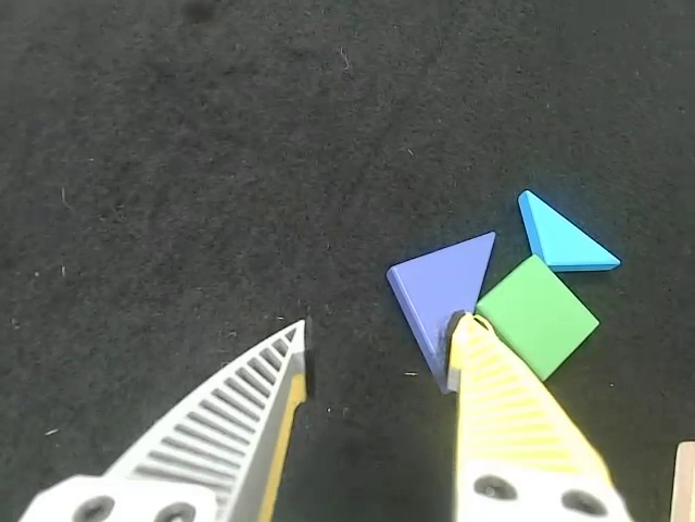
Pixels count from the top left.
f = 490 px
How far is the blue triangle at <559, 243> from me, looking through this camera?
Around 19.6 cm.
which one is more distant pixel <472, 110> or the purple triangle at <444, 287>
Pixel <472, 110> is further away.
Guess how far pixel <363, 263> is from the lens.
Estimated at 18.8 cm.
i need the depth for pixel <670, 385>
18.9 cm or so.
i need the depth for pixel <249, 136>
Estimated at 20.1 cm.
